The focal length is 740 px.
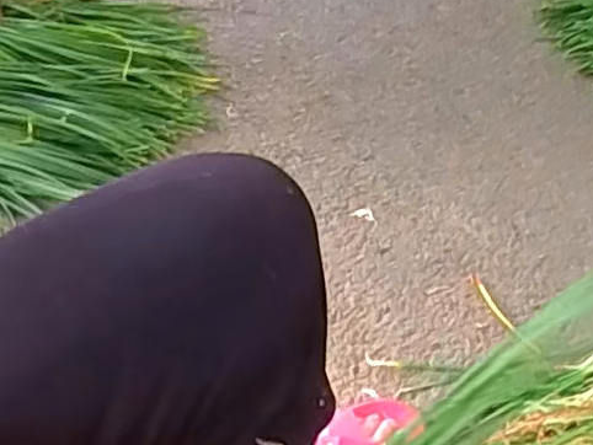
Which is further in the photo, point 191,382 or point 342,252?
point 342,252

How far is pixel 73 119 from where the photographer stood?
111.3 centimetres

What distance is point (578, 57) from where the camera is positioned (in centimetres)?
132.2

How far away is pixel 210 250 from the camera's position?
365 mm

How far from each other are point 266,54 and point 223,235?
1.10 m

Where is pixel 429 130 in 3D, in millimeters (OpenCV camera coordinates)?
(220, -151, 1205)

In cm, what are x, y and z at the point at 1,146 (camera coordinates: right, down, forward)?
(-41.0, -10.8, 107.4)

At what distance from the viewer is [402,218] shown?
1.08 metres

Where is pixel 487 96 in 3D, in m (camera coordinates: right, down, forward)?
(0.335, -0.221, 1.269)

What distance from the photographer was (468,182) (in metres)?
1.12

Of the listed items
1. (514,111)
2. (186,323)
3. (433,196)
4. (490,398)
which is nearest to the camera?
(186,323)

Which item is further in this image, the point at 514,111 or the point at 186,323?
the point at 514,111

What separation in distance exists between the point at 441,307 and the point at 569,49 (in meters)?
0.67

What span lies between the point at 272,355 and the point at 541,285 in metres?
0.69

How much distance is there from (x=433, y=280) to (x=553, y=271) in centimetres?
16.8

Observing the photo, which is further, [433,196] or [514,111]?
[514,111]

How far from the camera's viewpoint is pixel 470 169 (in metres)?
1.14

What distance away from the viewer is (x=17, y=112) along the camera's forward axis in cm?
112.7

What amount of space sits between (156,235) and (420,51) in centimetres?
112.6

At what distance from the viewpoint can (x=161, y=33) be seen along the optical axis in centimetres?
141.9

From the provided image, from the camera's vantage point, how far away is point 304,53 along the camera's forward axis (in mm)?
1414

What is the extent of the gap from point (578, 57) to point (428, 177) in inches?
17.35

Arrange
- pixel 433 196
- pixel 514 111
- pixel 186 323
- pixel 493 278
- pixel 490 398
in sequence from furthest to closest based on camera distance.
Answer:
pixel 514 111 > pixel 433 196 > pixel 493 278 > pixel 490 398 > pixel 186 323
